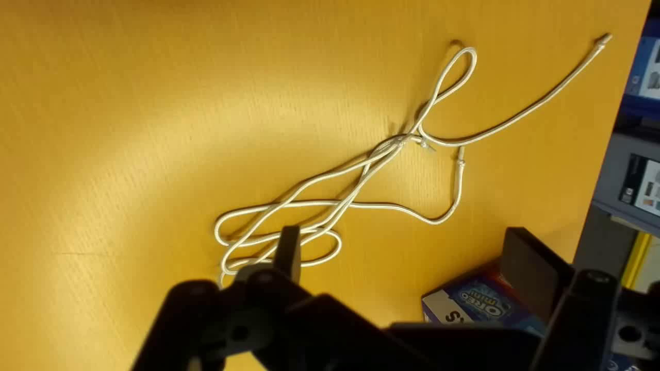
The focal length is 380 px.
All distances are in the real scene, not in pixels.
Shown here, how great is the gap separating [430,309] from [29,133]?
57.4cm

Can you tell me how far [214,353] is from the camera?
0.11m

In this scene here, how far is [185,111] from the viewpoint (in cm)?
40.4

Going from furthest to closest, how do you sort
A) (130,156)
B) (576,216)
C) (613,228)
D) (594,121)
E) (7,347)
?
(613,228)
(576,216)
(594,121)
(7,347)
(130,156)

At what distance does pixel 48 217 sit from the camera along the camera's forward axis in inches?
15.94

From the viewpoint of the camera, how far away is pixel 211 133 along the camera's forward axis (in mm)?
421

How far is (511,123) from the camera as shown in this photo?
0.54 meters

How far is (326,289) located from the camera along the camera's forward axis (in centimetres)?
56.1

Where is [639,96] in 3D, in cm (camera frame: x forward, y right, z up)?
(106.5, 86.2, 25.6)

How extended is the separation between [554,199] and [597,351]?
639 mm

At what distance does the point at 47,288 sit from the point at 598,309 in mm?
529

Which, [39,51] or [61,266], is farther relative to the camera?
[61,266]

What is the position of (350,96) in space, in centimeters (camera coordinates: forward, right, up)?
(45.3, 2.2, 10.9)

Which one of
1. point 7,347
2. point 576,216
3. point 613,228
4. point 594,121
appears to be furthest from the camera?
point 613,228

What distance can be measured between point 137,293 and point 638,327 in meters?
0.50

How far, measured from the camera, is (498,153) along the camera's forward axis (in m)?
0.56

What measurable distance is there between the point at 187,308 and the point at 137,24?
35.2 cm

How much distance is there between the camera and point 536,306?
134 mm

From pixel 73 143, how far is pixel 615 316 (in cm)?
44.7

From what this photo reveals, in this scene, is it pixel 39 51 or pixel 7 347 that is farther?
pixel 7 347

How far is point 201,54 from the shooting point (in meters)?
0.39

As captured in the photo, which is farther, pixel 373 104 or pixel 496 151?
pixel 496 151

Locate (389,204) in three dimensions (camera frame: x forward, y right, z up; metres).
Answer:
(0.530, 0.080, -0.024)
